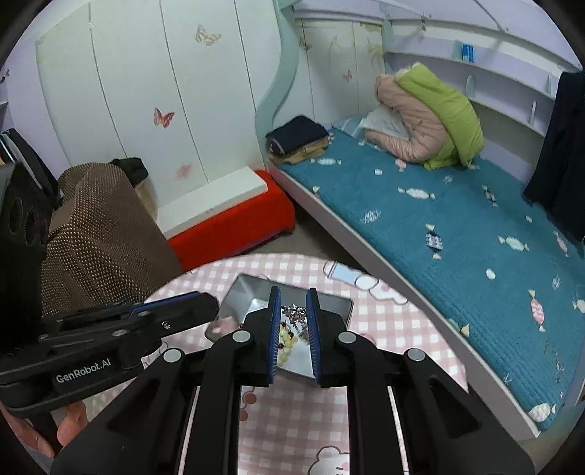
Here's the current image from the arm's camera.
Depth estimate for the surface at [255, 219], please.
118.3 cm
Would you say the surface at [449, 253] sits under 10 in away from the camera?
nope
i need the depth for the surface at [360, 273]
31.8 cm
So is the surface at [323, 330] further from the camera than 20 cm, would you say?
nope
